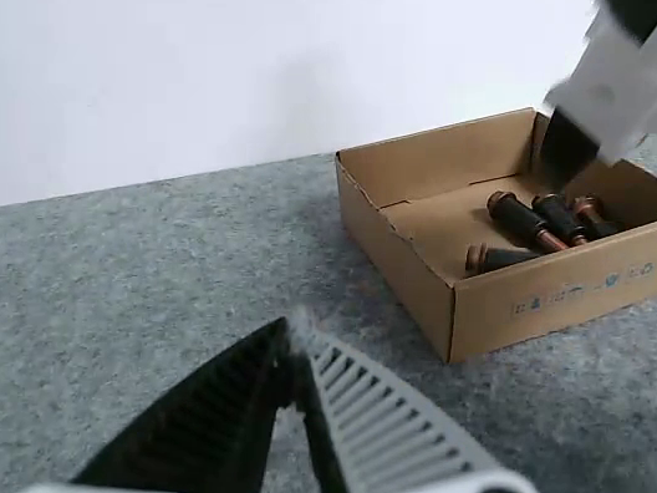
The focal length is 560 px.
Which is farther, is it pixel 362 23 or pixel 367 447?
pixel 362 23

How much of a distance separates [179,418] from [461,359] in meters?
0.20

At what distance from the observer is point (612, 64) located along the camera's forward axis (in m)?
0.21

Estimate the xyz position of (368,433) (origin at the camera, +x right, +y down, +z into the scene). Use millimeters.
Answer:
(7, 31, 93)

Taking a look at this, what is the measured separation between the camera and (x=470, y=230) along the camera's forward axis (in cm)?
36.6

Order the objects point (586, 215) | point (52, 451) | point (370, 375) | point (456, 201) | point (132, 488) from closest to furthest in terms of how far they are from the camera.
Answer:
point (132, 488), point (370, 375), point (52, 451), point (586, 215), point (456, 201)

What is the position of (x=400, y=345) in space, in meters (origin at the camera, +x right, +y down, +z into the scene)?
(0.037, 0.051, 0.287)

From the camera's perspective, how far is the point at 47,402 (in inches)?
10.77

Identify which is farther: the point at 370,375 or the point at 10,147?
the point at 10,147

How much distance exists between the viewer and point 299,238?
37.7 centimetres

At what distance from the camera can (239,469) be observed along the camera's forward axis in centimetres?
8.9

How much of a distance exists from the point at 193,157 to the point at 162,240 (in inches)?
4.03

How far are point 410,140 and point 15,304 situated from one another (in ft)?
0.88

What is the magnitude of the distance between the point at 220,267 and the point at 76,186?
17.7 centimetres

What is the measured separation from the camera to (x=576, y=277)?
0.880ft

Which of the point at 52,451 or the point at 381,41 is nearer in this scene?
the point at 52,451

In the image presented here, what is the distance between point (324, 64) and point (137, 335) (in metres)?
0.26

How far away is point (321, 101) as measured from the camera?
1.515ft

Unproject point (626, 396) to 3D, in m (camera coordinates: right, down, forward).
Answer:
(0.132, 0.066, 0.251)

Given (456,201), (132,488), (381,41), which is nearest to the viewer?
(132,488)

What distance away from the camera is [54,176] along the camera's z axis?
0.45 meters

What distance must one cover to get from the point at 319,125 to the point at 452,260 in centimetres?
19.1

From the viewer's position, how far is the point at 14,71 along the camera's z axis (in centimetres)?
40.1
